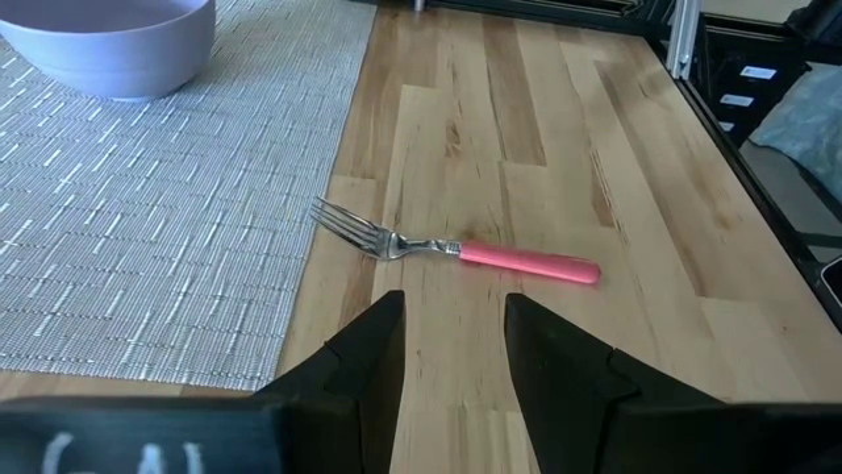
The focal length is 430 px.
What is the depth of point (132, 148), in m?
0.320
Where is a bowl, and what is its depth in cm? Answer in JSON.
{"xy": [121, 48], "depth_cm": 28.9}
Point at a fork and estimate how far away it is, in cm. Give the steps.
Pixel: (378, 241)
Edge pixels: (314, 220), (589, 284)
Size in the image = √((589 - 314)² + (284 - 220)²) = 282 px
Real size ≈ 19.2 cm
Distance = focal length × real size / size in the image = 430 × 19.2 / 282 = 29.3 cm
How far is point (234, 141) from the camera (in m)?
0.339
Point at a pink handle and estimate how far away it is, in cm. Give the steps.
Pixel: (571, 269)
Edge pixels: (462, 249), (598, 274)
Size in the image = √((598 - 462)² + (274 - 249)²) = 138 px
Real size ≈ 9.2 cm
Distance = focal length × real size / size in the image = 430 × 9.2 / 138 = 28.7 cm
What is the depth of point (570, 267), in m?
0.283
